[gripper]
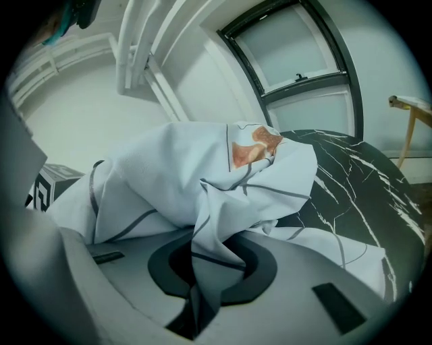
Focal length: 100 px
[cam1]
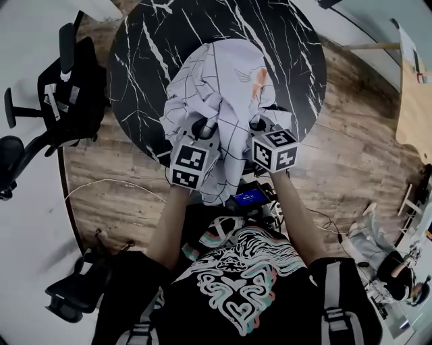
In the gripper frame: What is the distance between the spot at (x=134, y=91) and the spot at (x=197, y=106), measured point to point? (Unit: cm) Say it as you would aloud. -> ninety-seven centimetres
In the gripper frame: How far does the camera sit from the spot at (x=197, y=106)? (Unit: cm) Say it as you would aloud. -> one hundred one centimetres
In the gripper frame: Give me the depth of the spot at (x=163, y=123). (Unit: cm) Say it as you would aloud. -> one hundred twenty-five centimetres
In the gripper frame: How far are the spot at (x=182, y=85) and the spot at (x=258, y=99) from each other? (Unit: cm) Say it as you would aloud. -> eighty-three centimetres
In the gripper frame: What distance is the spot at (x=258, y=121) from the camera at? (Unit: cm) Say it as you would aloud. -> seventy-nine centimetres
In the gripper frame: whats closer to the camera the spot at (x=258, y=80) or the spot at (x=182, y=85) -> the spot at (x=258, y=80)
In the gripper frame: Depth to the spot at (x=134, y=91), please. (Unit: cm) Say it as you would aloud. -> ninety-three centimetres
